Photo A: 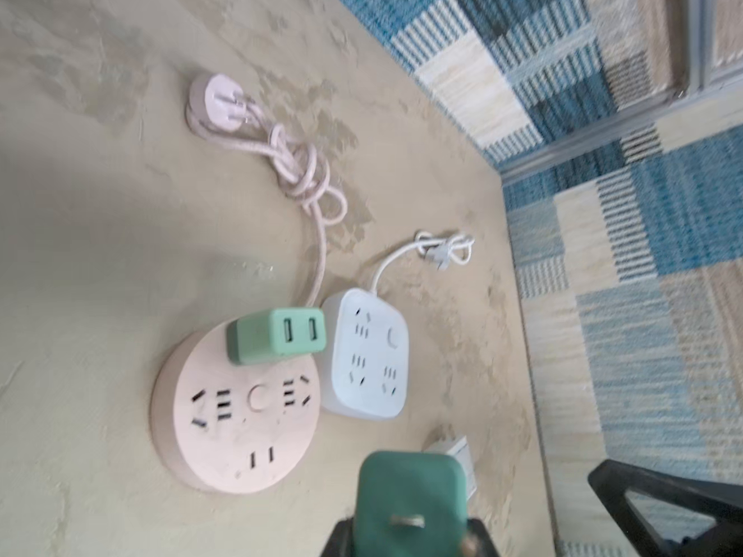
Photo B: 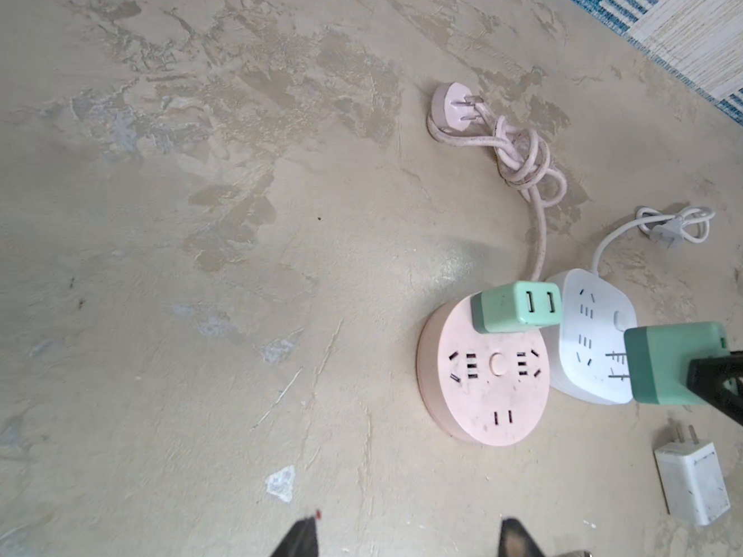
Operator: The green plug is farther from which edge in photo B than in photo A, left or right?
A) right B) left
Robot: B
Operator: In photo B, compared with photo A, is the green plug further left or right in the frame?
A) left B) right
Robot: B
